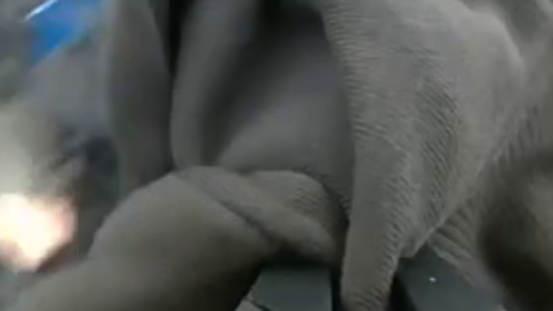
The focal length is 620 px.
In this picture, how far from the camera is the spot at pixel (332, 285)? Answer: 0.083 m
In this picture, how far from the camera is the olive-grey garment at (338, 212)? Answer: 0.094 m
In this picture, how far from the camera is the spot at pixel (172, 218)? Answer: 0.093 m
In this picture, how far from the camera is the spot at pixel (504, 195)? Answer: 0.120 m
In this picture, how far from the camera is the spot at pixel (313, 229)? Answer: 0.090 m
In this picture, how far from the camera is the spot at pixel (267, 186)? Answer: 0.094 m
